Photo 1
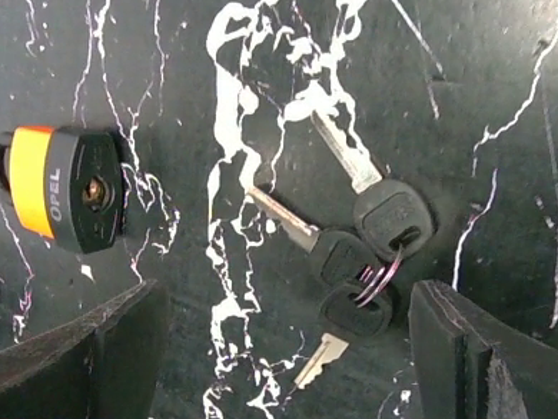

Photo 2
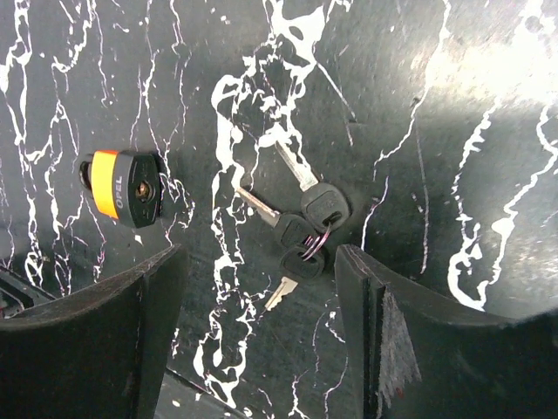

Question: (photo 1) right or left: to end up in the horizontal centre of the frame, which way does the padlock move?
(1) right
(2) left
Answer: (1) right

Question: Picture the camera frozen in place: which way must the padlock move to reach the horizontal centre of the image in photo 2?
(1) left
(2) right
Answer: (2) right

